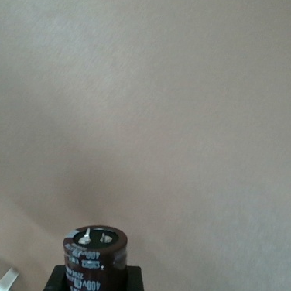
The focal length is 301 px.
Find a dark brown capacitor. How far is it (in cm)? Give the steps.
Position in the image: (93, 280)
Endpoints: (67, 281), (127, 281)
Size in the image = 127 - 67 = 60 px
Real size ~ 2.8 cm
Distance from the camera = focal length * real size / size in the image = 301 * 2.8 / 60 = 14.0 cm
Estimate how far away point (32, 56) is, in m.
0.189
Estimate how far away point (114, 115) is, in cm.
19.3
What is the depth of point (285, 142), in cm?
18.8
